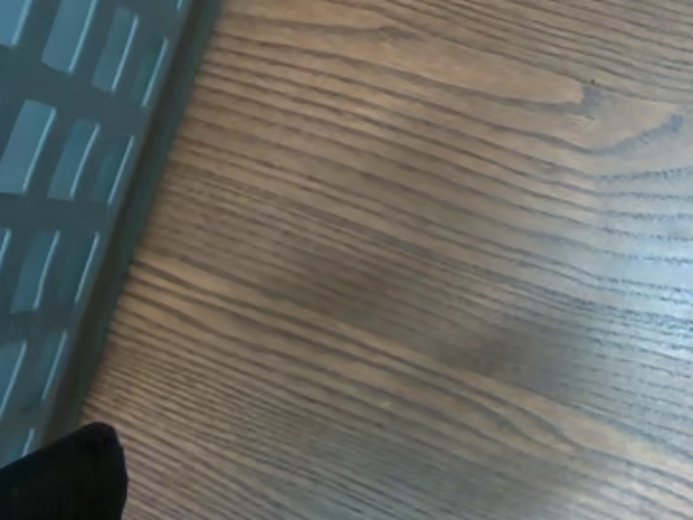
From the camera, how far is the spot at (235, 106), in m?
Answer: 0.27m
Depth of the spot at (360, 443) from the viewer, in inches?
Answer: 10in
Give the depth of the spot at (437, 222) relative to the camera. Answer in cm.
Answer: 25cm
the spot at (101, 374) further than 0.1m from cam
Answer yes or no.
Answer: yes
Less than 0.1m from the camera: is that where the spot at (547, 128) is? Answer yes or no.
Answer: no
